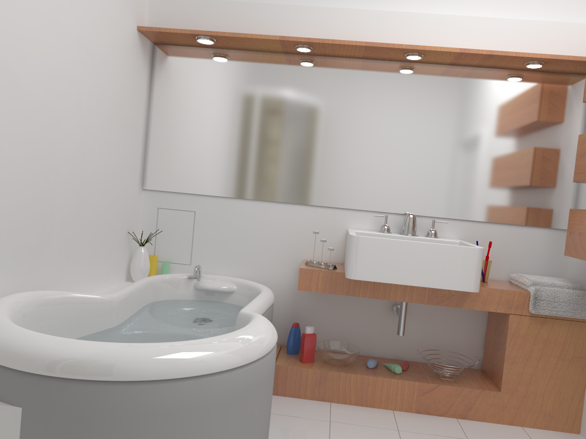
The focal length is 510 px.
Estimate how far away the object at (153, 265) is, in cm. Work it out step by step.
Endpoints: (153, 255), (152, 275)
Real size ≈ 12.8 cm
Size in the image = √((153 - 152)² + (275 - 255)²) = 20 px
Distance from the camera = focal length × real size / size in the image = 510 × 12.8 / 20 = 326.4 cm
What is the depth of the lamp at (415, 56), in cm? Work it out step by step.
Endpoints: (405, 55), (423, 55)
Real size ≈ 9.8 cm
Size in the image = 423 - 405 = 18 px
Distance from the camera = focal length × real size / size in the image = 510 × 9.8 / 18 = 277.7 cm
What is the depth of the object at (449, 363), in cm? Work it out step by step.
Endpoints: (419, 352), (475, 364)
Real size ≈ 31.7 cm
Size in the image = √((475 - 419)² + (364 - 352)²) = 57 px
Distance from the camera = focal length × real size / size in the image = 510 × 31.7 / 57 = 283.6 cm
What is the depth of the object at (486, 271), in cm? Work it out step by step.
Endpoints: (487, 260), (483, 282)
Real size ≈ 12.4 cm
Size in the image = √((487 - 483)² + (282 - 260)²) = 22 px
Distance from the camera = focal length × real size / size in the image = 510 × 12.4 / 22 = 287.5 cm
